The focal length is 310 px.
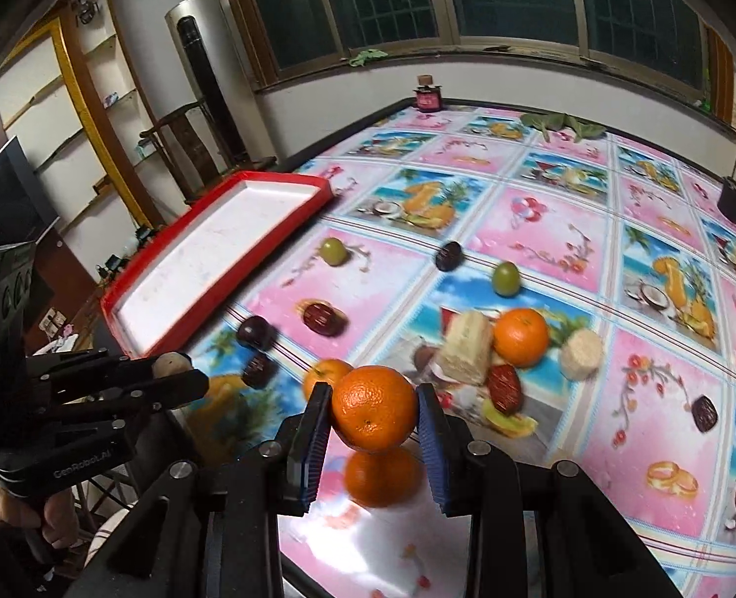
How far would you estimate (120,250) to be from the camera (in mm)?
1539

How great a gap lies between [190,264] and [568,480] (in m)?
0.417

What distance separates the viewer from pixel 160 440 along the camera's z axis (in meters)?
0.182

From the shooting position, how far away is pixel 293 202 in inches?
15.18

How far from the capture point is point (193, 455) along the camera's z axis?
0.177m

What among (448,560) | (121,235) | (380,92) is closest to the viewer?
(448,560)

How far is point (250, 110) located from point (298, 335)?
206.6cm

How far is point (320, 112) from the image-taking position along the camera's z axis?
1629mm

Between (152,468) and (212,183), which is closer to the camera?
(152,468)

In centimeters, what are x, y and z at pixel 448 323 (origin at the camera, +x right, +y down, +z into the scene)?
(5.7, 1.7, 21.1)

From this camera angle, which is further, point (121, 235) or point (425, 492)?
point (121, 235)

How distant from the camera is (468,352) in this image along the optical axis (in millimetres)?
159

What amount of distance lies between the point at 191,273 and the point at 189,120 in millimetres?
1707

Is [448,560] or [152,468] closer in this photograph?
[448,560]

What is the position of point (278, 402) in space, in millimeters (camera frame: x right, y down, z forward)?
(-62, 71, 196)

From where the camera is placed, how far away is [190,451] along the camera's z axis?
17.9 centimetres

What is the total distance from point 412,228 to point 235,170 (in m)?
1.674

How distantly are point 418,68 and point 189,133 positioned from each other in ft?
4.182

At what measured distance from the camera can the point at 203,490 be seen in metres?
0.062

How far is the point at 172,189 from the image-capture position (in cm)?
168.1

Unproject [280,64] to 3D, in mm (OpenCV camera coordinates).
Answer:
(-608, -1630, 1578)

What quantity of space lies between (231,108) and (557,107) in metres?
1.843

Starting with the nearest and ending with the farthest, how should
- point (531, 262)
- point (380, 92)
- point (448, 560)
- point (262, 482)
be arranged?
point (262, 482) < point (448, 560) < point (531, 262) < point (380, 92)
